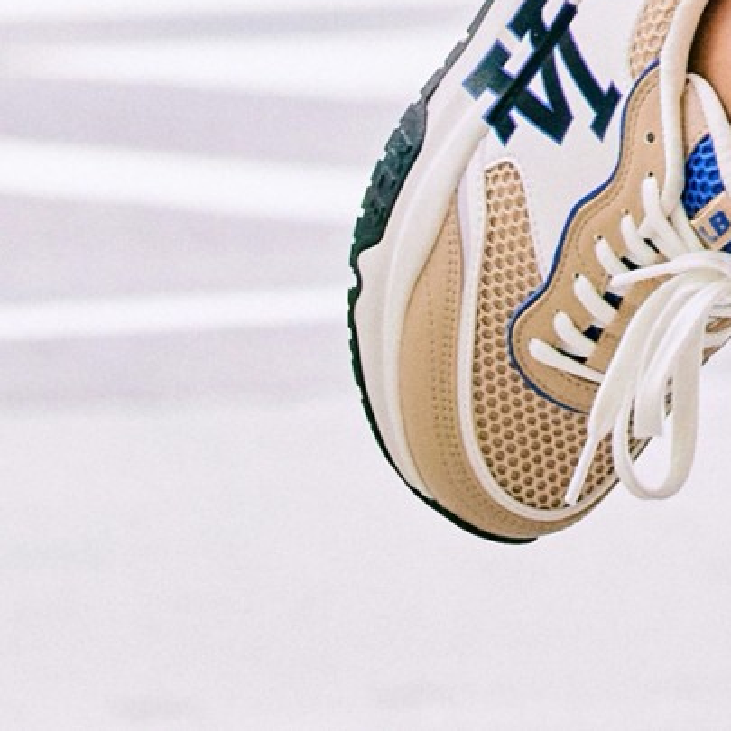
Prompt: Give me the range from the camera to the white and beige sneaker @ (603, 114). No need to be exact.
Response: 35 inches

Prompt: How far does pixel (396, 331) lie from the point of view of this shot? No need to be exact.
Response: 37 inches

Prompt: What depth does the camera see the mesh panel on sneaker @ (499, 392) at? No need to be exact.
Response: 37 inches

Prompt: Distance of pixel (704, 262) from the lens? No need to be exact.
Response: 33 inches

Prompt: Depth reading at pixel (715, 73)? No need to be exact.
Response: 33 inches

